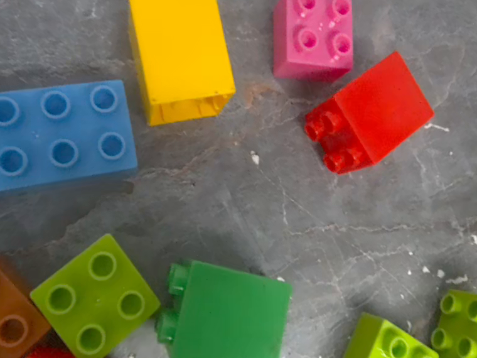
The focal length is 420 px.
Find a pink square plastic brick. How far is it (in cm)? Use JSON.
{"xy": [314, 17], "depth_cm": 18.6}
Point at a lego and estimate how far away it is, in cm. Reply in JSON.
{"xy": [221, 329], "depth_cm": 14.6}
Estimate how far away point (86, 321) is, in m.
0.146
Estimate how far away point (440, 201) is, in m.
0.218
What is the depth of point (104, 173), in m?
0.152
